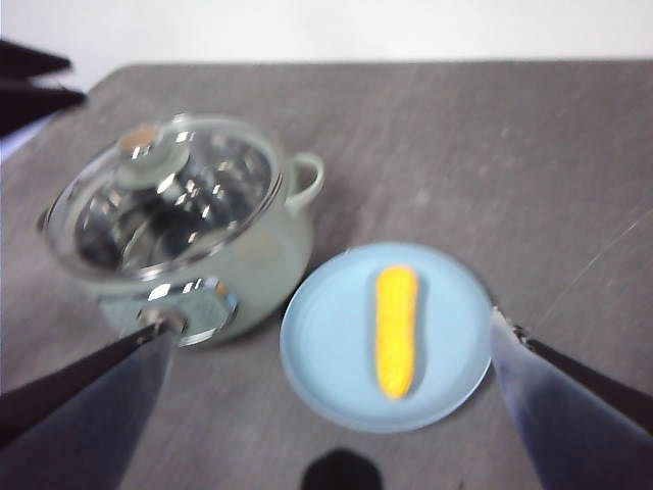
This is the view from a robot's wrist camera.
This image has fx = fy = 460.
[request] How about the corn, does it exceed 2 centimetres across? Format: JSON
[reply] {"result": true}
[request] The corn length in cm? Roughly is fine. Format: JSON
[reply] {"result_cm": 13}
[request] For this image, determine the depth of the corn. Measure in cm. Roughly is fine. Format: JSON
[reply] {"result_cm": 45}
[request] Where along the depth axis is the plate, counting from the camera in cm? Roughly is fine. Format: JSON
[reply] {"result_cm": 47}
